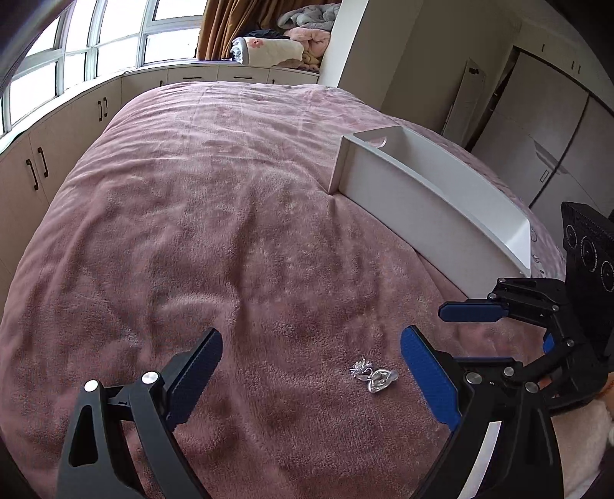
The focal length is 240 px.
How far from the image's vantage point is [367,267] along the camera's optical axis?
0.259m

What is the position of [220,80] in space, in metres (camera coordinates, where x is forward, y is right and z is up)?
(1.154, -0.611, 1.260)

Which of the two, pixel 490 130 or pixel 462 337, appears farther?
pixel 490 130

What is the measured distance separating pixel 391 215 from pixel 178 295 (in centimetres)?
27.6

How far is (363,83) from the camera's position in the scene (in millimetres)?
1192

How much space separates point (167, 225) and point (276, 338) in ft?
0.532

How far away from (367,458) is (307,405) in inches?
2.77

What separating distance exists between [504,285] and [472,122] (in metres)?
2.658

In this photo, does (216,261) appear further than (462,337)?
No

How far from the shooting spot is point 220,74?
112.1 cm

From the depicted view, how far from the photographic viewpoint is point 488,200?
1.000ft

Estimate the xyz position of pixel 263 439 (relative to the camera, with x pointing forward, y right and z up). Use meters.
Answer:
(0.131, -0.033, -0.123)

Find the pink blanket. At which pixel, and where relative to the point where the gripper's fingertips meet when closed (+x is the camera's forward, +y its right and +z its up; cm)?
(215,215), offset (11.1, -10.3, 8.9)

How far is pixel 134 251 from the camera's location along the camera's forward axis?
183 mm

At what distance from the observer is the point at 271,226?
258 mm

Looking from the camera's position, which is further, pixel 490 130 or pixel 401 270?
pixel 490 130

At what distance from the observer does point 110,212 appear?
0.194m

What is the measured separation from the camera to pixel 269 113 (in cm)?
47.8
